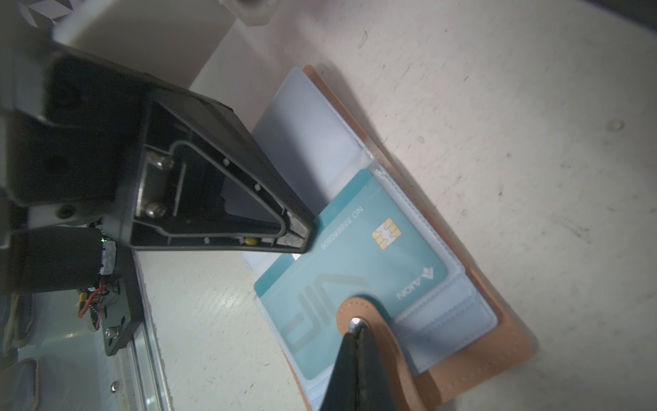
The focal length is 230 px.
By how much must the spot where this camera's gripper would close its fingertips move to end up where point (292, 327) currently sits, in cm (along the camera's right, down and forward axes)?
(-2.8, 0.2, 1.8)

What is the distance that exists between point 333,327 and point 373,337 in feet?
0.08

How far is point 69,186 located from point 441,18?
165 mm

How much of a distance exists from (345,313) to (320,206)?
48 mm

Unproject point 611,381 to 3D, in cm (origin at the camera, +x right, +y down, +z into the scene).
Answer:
(8.0, 4.6, 6.7)

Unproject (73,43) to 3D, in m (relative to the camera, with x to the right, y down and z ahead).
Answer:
(-0.099, -0.058, 0.085)

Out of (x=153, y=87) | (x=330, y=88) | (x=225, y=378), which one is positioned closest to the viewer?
(x=153, y=87)

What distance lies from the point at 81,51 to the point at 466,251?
0.507 ft

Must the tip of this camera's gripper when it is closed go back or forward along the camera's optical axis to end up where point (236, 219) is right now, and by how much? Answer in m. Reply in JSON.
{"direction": "forward", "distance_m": 0.023}

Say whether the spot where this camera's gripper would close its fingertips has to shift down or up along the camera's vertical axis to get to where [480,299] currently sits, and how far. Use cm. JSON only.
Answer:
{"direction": "up", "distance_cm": 2.2}

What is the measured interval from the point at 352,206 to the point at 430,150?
0.04m

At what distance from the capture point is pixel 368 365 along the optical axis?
0.239ft

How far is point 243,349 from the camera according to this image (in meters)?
0.15

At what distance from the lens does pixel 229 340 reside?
156mm

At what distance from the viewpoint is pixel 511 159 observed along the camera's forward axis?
84 mm

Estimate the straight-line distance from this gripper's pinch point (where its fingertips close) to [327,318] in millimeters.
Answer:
16

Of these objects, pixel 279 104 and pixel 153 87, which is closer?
pixel 153 87

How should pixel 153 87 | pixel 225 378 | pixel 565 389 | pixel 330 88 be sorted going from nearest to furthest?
pixel 565 389 < pixel 153 87 < pixel 330 88 < pixel 225 378

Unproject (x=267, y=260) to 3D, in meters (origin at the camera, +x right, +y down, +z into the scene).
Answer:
(-0.043, 0.027, 0.137)

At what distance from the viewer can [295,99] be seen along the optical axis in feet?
0.43

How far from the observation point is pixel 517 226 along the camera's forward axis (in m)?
0.08

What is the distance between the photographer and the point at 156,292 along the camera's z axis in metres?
0.21

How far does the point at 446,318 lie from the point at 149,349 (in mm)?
269

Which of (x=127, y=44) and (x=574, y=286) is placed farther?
(x=127, y=44)

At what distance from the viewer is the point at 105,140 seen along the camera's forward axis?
9.1 cm

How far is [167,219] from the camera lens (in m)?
0.10
